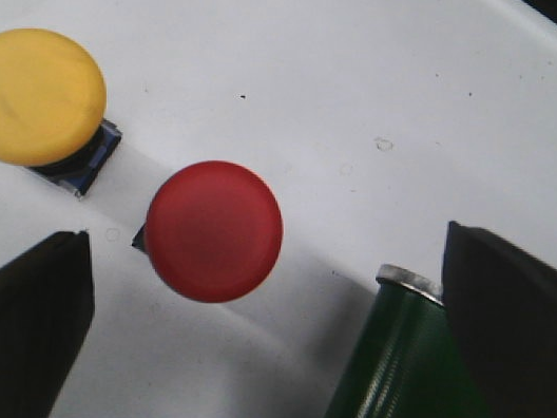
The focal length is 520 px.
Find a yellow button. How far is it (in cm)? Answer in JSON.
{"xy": [29, 89], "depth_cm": 14.0}
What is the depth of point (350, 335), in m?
0.222
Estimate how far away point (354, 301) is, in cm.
22.6
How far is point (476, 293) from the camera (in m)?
0.095
